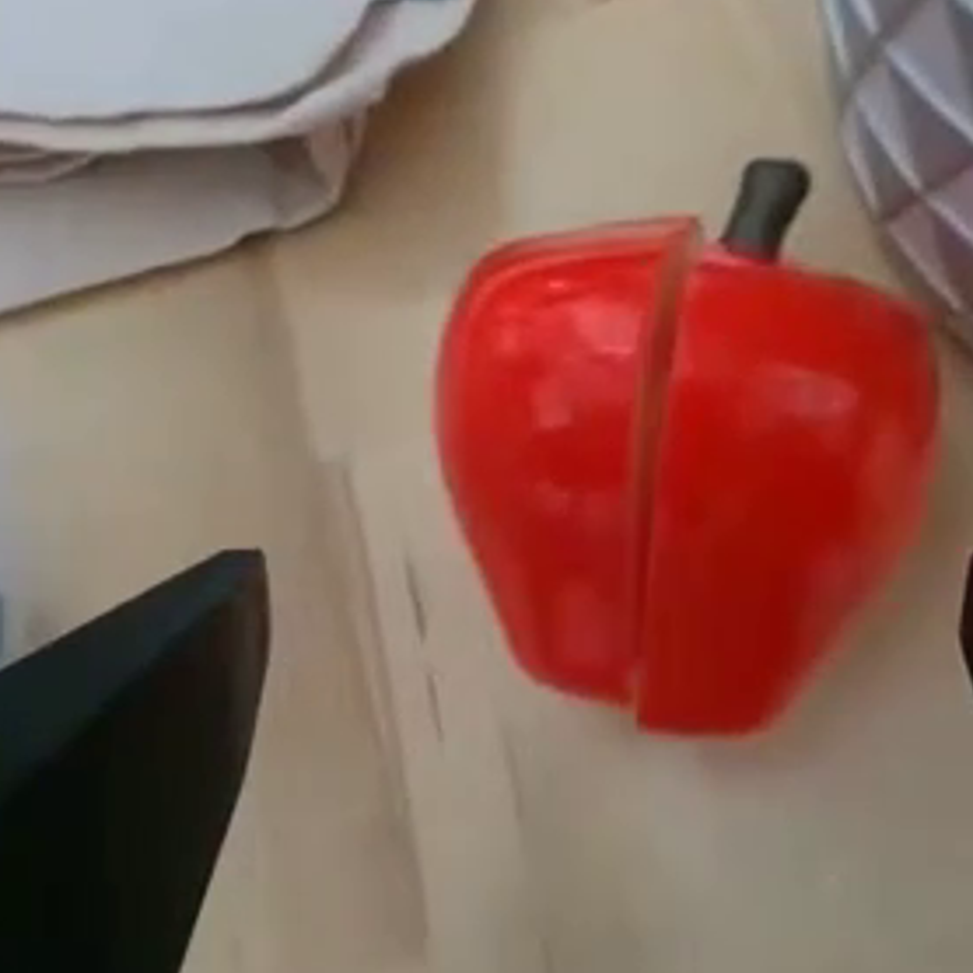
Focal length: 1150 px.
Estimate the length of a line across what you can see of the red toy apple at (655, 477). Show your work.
Real size ≈ 5.2 cm
Endpoints: (470, 539), (935, 386)
Size in the image = √((935 - 470)² + (539 - 386)²) = 490 px
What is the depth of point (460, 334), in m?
0.127
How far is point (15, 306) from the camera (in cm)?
20.5
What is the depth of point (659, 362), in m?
0.112
